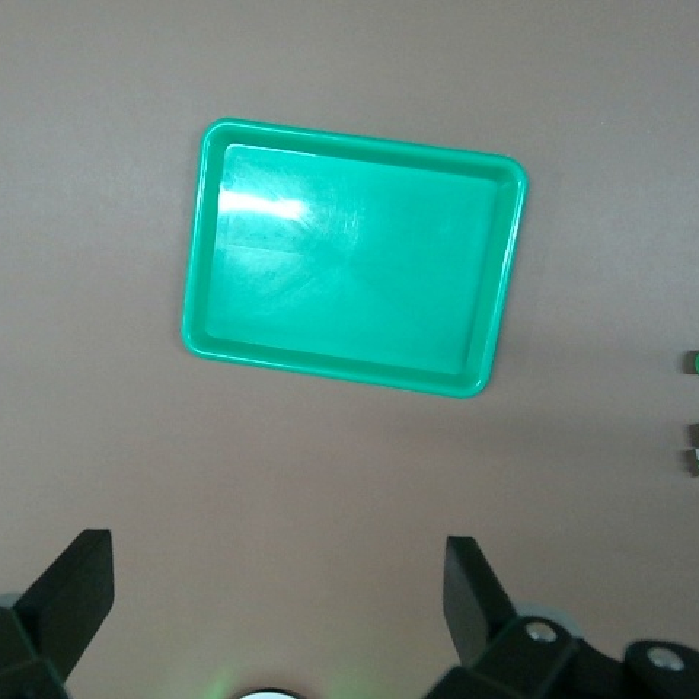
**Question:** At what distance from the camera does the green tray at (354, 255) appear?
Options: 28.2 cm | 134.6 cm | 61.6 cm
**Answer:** 61.6 cm

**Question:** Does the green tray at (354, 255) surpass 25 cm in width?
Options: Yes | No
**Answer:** Yes

